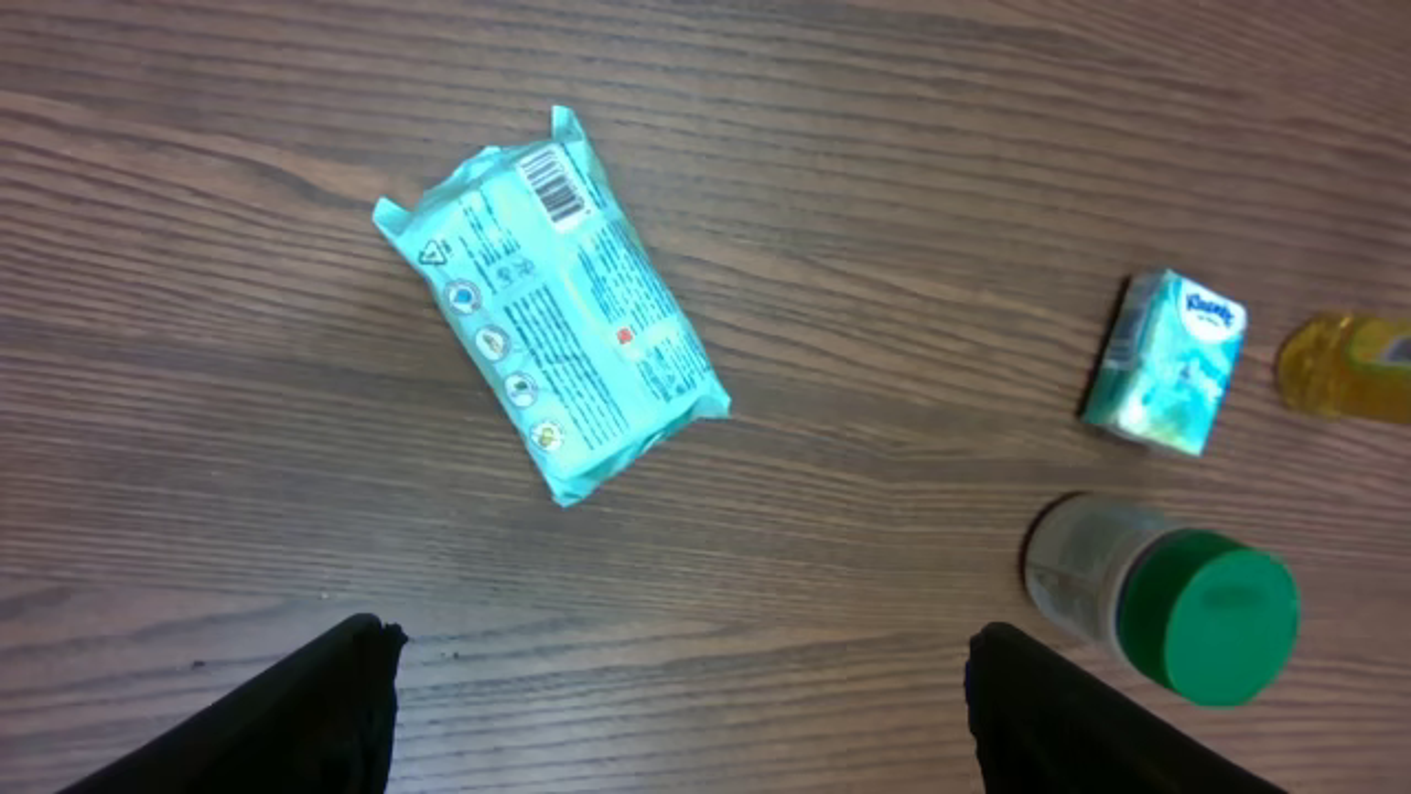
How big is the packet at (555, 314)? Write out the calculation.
Actual span ≈ 12.4 cm
Edge pixels: (470, 159), (634, 457)
Span in the image = √((634 − 470)² + (457 − 159)²) = 340 px
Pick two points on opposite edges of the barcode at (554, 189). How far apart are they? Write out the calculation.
Actual span ≈ 2.8 cm
Edge pixels: (536, 152), (572, 225)
Span in the image = √((572 − 536)² + (225 − 152)²) = 81 px
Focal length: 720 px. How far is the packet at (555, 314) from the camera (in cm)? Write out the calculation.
Distance from the camera = focal length × actual span ÷ span in the image = 720 × 12.4 ÷ 340 = 26.3 cm
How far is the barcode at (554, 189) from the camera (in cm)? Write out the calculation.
Distance from the camera = focal length × actual span ÷ span in the image = 720 × 2.8 ÷ 81 = 24.9 cm
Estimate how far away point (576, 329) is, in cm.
26.0
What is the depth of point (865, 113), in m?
0.30
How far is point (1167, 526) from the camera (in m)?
0.30
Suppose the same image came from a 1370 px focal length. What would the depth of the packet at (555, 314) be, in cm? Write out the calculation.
Distance from the camera = focal length × actual span ÷ span in the image = 1370 × 12.4 ÷ 340 = 50.0 cm
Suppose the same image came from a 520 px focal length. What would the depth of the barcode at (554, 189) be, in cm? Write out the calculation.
Distance from the camera = focal length × actual span ÷ span in the image = 520 × 2.8 ÷ 81 = 18.0 cm
